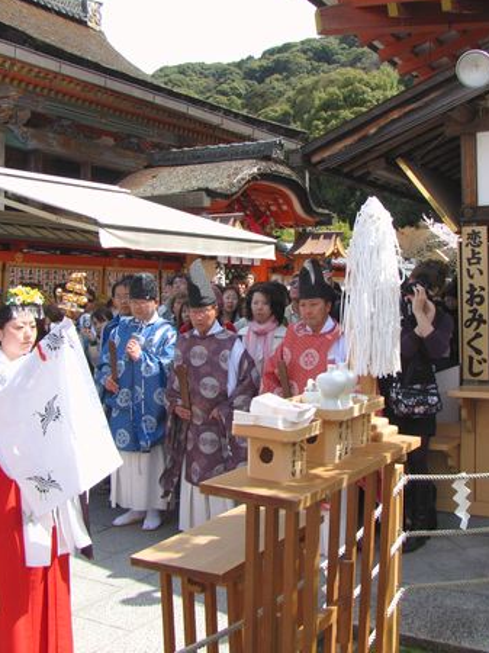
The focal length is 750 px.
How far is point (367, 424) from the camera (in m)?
3.367
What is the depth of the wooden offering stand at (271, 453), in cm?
280.3
